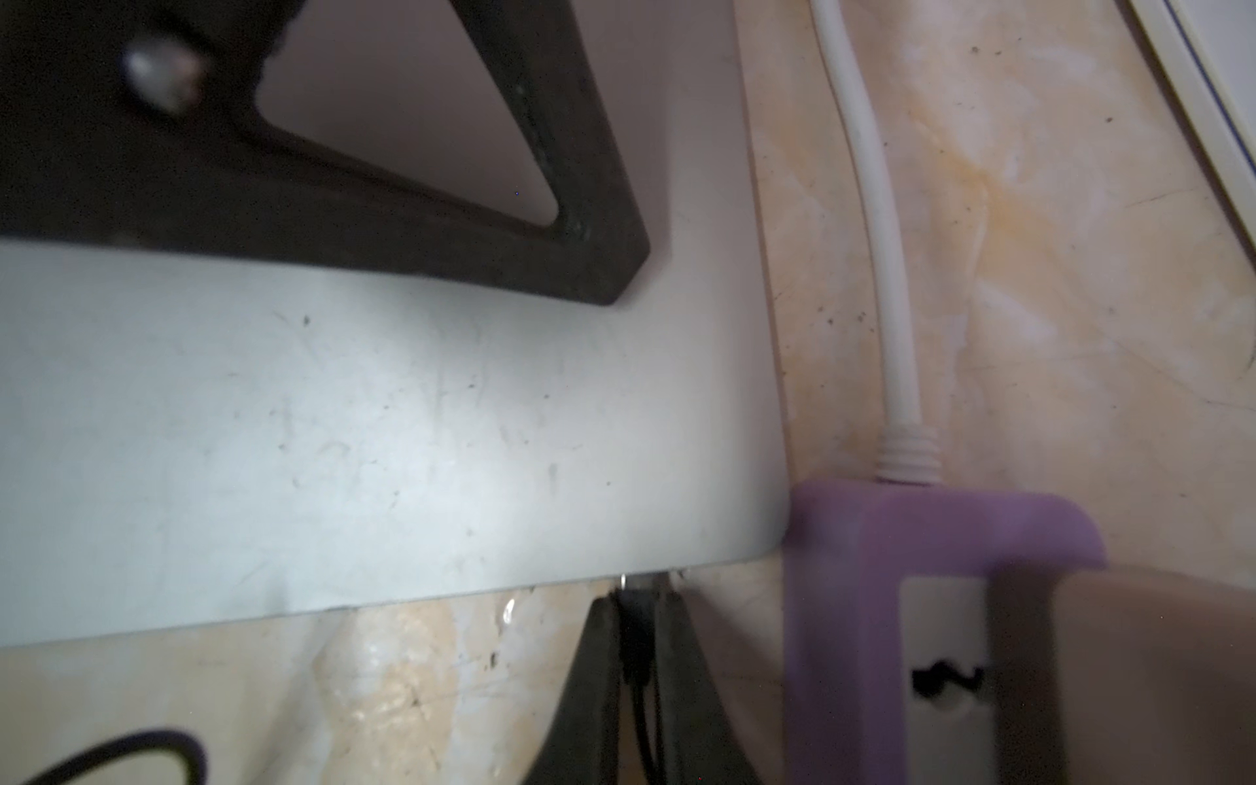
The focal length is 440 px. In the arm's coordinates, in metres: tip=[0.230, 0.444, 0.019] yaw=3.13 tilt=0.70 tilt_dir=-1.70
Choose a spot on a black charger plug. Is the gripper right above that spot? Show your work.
Black charger plug: pixel (636, 602)
Where the gripper would land: (635, 637)
Error right in the image ≈ 0.000 m
Error up in the image ≈ 0.007 m
Image right, in the arm's axes = (cos(yaw), sin(yaw)) = (cos(3.13), sin(3.13)) = (-1.000, 0.012)
Image up, in the arm's axes = (-sin(yaw), cos(yaw)) = (-0.012, -1.000)
Move = error right × image right + error up × image up = 0.000 × (-1.000, 0.012) + 0.007 × (-0.012, -1.000) = (0.000, -0.007) m
Target = tip + move = (0.230, 0.444) + (0.000, -0.007) = (0.230, 0.437) m
Length of the move = √(0.000² + (-0.007)²) = 0.007 m
Lined up (within 0.02 m)? 0.007 < 0.02, so yes
